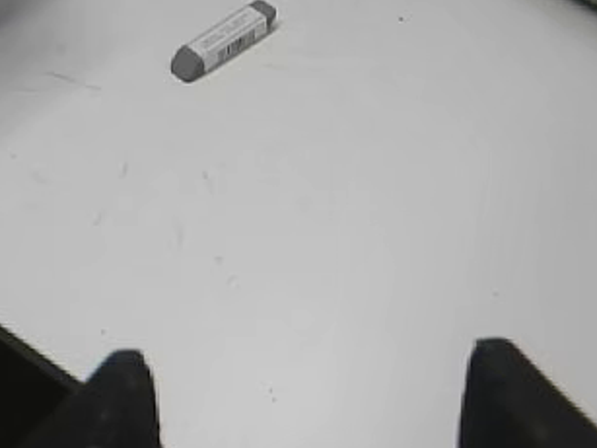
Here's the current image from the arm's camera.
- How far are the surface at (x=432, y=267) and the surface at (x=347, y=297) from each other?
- Around 40 millimetres.
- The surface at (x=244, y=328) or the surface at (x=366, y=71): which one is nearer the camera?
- The surface at (x=244, y=328).
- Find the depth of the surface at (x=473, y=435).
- Around 112 millimetres.
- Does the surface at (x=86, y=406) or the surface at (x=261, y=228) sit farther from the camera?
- The surface at (x=261, y=228).
